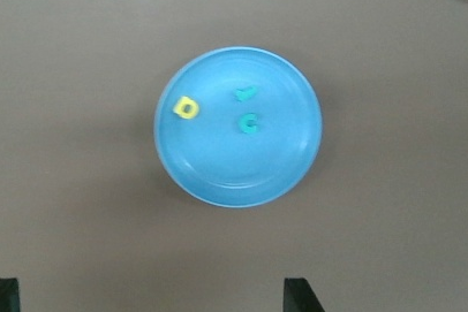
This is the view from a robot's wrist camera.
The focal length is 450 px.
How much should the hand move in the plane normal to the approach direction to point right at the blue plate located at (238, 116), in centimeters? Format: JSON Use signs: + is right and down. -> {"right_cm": 7.9, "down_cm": -3.1}
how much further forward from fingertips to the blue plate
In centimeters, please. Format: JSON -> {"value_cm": 38.8}
